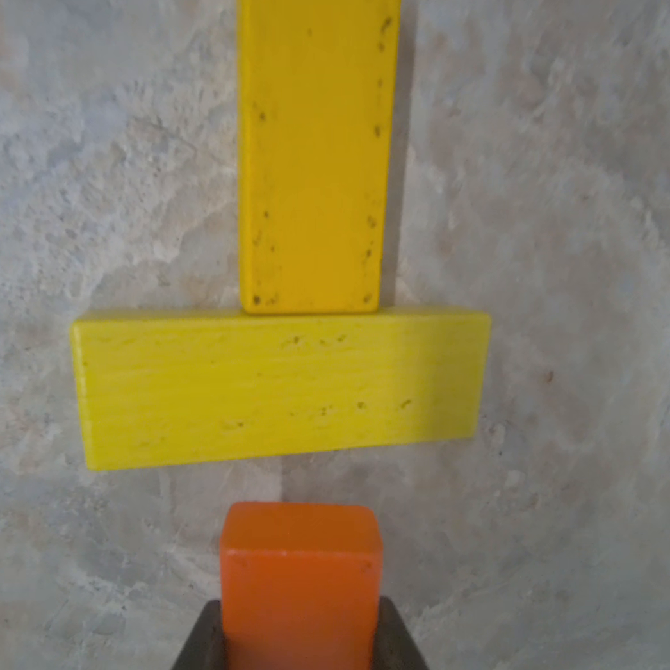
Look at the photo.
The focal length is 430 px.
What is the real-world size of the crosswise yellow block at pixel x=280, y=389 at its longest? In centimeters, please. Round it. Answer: 9 centimeters.
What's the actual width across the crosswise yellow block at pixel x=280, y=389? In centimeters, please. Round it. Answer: 3 centimeters.
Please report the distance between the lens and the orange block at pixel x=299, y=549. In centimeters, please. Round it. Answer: 8 centimeters.
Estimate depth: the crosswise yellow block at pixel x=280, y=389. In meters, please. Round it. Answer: 0.09 meters.
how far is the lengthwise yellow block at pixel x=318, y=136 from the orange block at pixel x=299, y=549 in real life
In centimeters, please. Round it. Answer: 7 centimeters.
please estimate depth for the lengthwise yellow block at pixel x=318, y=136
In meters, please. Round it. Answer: 0.08 meters.
